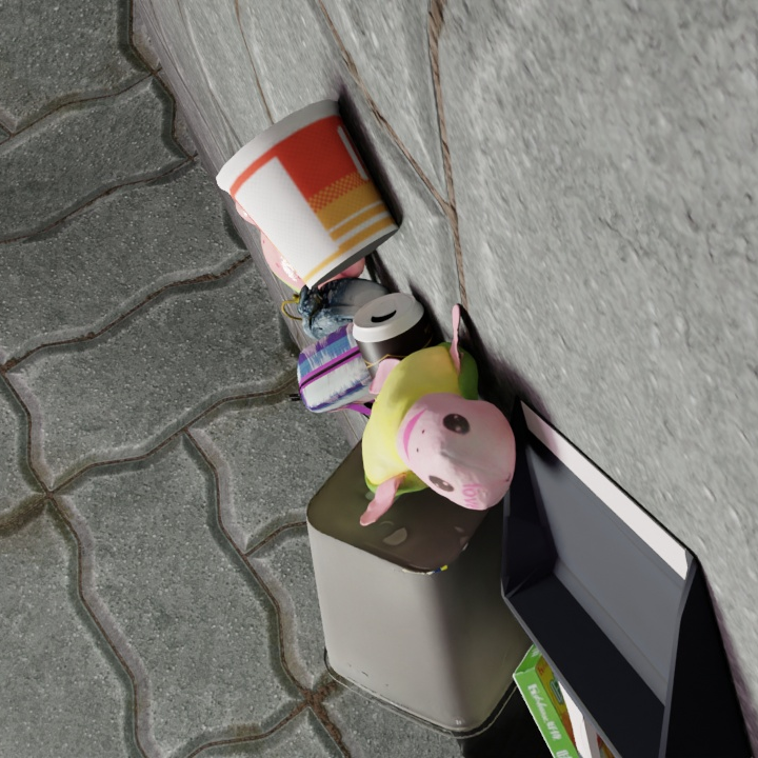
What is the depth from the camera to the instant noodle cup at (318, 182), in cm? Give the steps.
Edge pixels: (268, 127), (361, 260)
True size across the line of sight ≈ 14.2 cm
Size in the image = √((361 − 268)² + (260 − 127)²) = 162 px
Focal length ≈ 970 px
Distance = focal length × true size / size in the image = 970 × 14.2 / 162 = 85.0 cm
